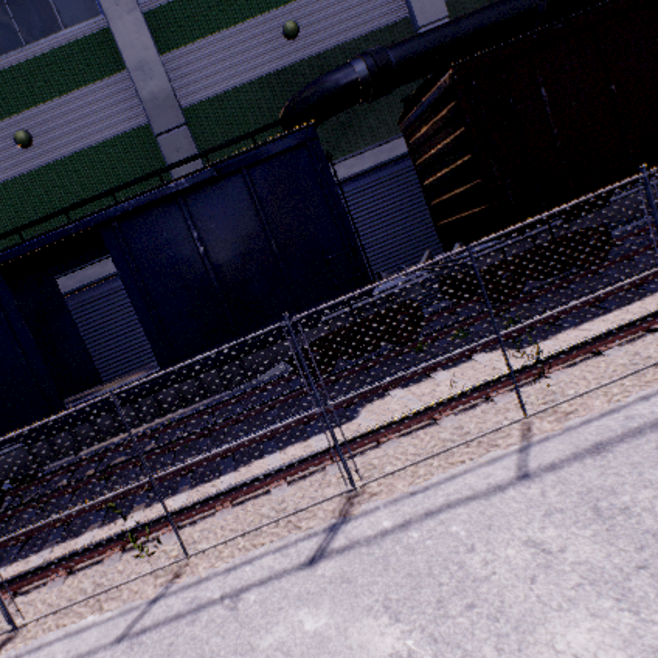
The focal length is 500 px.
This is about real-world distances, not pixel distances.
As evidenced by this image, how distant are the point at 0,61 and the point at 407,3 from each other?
11.4 metres

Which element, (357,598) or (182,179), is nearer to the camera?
(357,598)

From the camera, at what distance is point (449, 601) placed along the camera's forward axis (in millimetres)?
3743

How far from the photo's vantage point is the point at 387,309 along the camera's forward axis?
1048cm

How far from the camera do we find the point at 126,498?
7.99 metres

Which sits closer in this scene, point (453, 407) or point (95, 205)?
point (453, 407)

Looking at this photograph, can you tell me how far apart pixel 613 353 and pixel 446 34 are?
34.6 feet

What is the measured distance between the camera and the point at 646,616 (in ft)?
10.8

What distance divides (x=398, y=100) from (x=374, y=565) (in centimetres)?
1409

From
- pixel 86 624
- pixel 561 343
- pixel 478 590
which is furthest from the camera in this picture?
pixel 561 343

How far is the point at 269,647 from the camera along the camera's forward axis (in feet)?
12.1

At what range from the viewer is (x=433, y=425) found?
6.52 meters

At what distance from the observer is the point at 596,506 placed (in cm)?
439

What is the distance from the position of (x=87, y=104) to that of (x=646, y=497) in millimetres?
15234

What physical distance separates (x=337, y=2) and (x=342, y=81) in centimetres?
316

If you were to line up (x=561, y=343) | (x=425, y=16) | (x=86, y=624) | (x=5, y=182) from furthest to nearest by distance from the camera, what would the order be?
(x=425, y=16) > (x=5, y=182) > (x=561, y=343) > (x=86, y=624)

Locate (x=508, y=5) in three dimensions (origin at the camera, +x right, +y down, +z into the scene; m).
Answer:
(4.45, -8.23, 14.15)

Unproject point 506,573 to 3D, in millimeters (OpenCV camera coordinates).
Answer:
(1334, 1887, 3882)

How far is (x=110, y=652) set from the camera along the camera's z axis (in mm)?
4165

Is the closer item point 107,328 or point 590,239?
point 590,239

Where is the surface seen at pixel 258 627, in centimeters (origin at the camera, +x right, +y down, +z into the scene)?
(-60, 251, 394)

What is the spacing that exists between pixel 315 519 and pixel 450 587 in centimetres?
181

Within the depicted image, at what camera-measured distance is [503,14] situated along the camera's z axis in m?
14.1
